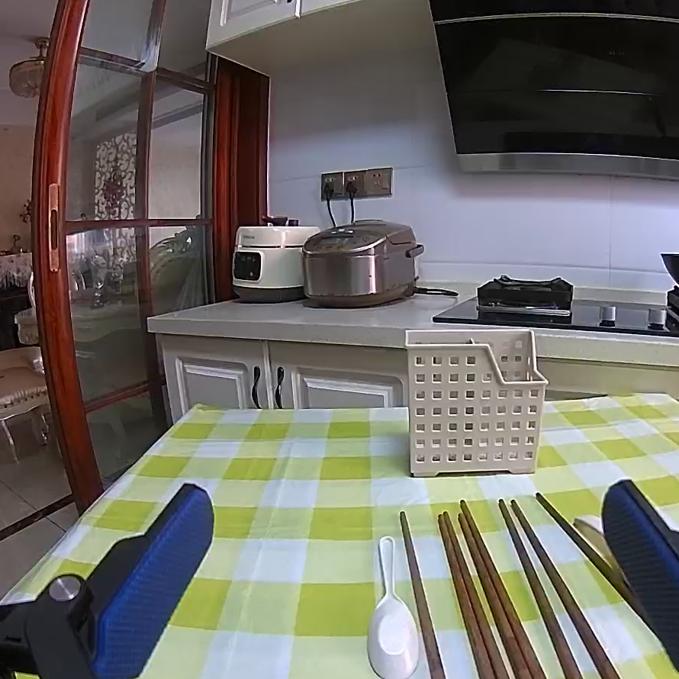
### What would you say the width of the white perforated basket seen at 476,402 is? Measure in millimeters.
approx. 142 millimeters

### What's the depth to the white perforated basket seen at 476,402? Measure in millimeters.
approx. 479 millimeters

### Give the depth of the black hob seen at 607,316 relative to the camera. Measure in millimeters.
approx. 850 millimeters

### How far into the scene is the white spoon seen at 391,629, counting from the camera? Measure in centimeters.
approx. 26.1 centimeters

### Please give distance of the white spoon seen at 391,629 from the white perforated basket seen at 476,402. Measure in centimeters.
approx. 26.4 centimeters

